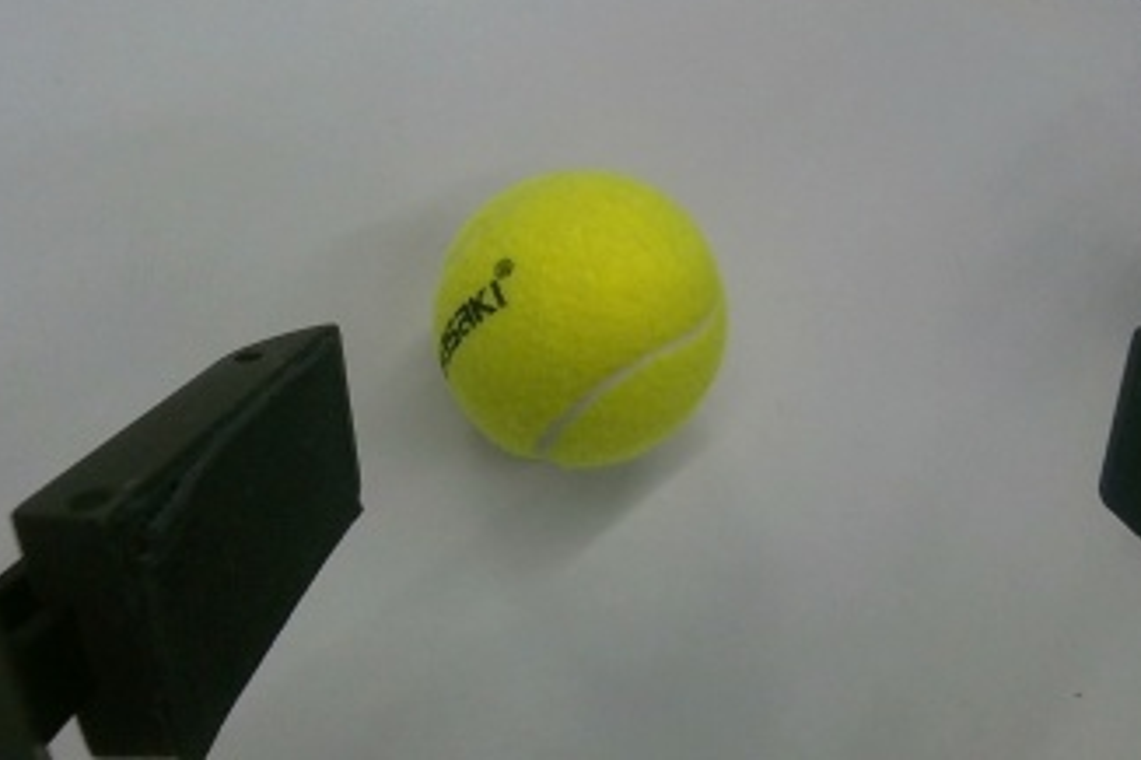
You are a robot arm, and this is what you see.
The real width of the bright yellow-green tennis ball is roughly 6.1 cm.
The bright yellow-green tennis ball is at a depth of 14.3 cm.
